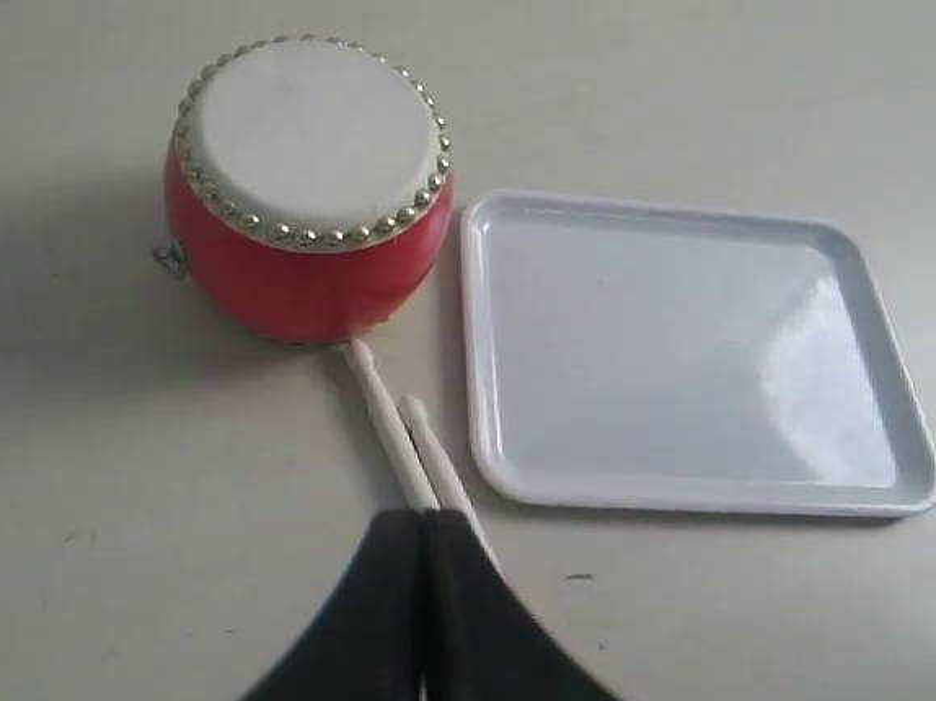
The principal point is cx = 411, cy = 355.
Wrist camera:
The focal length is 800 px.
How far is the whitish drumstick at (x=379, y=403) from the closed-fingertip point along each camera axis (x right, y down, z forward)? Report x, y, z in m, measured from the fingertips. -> [-0.018, -0.007, 0.291]
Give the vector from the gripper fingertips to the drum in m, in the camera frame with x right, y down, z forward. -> [-0.044, -0.104, 0.221]
